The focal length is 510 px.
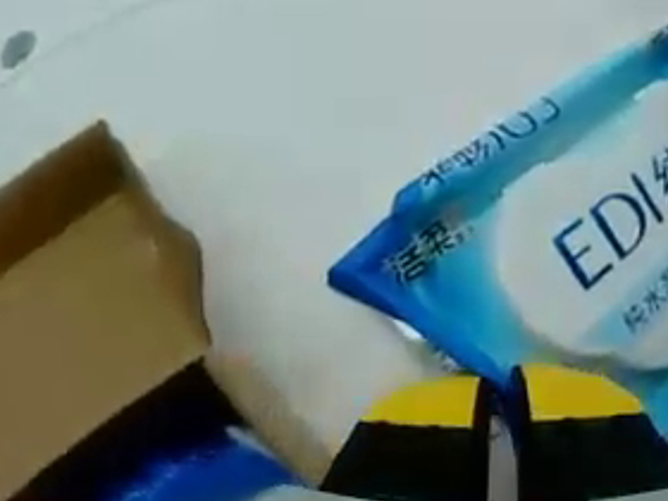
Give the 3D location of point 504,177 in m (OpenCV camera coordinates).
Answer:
(0.043, -0.018, 0.122)

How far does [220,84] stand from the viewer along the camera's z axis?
0.321 m

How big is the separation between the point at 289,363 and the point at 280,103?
6.29 inches

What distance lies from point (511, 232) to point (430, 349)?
143mm

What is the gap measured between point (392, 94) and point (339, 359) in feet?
0.557

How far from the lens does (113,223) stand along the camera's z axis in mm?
251

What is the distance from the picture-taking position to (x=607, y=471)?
2.66 inches

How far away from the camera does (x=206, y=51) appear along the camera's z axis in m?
0.334

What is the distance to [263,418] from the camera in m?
0.159

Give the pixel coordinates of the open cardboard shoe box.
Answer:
(13, 363)

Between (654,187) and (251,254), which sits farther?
(251,254)

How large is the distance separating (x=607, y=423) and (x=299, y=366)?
18.7cm

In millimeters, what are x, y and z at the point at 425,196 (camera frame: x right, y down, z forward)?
(22, -13, 118)

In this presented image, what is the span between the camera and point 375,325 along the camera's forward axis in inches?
10.16

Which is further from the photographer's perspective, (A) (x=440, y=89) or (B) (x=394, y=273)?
(A) (x=440, y=89)

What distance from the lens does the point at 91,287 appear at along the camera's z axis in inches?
8.59

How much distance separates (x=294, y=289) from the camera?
26.8cm

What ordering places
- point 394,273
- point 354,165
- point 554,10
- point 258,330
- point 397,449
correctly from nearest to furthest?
point 397,449 < point 394,273 < point 258,330 < point 354,165 < point 554,10
